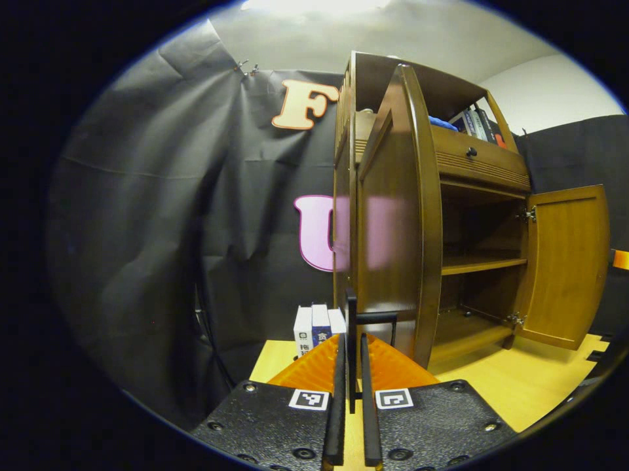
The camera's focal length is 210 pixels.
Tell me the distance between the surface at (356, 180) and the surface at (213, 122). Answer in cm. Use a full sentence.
The estimated distance from the surface at (213, 122) to the surface at (356, 180) is 51.9 centimeters.
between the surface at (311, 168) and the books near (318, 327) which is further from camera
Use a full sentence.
For the surface at (311, 168) versus the books near (318, 327), the deeper object is the surface at (311, 168).
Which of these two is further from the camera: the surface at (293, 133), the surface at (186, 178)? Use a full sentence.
In this photo, of the surface at (293, 133) and the surface at (186, 178), the more distant one is the surface at (293, 133).
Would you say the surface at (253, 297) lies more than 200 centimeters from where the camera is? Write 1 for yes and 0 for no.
0
